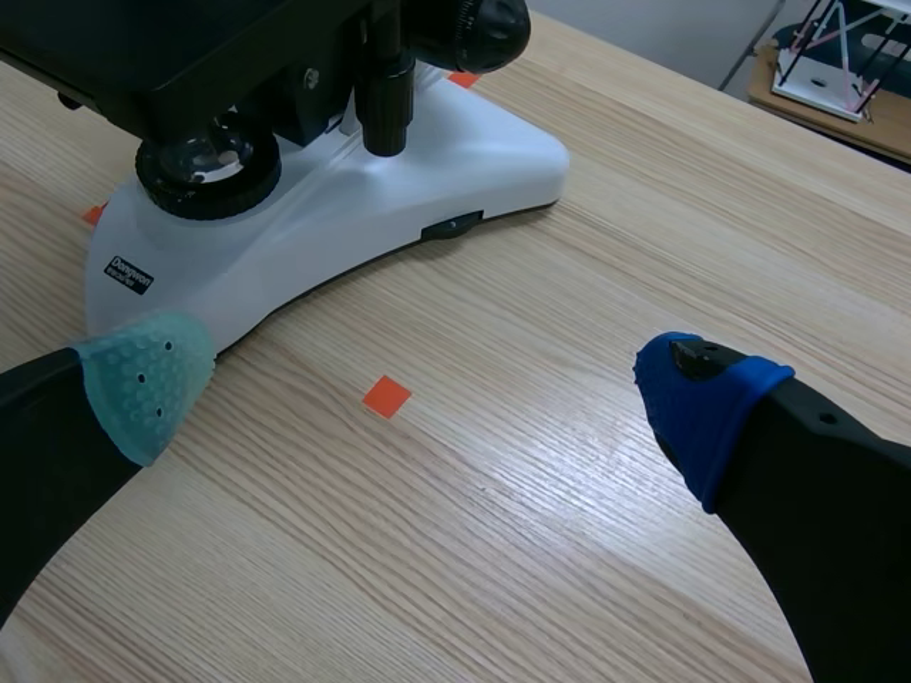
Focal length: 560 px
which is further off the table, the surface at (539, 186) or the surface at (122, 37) surface at (122, 37)
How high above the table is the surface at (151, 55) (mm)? 182
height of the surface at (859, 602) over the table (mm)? 210
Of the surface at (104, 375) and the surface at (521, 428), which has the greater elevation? surface at (104, 375)
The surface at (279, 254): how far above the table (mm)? 54
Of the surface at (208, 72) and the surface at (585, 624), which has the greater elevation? surface at (208, 72)
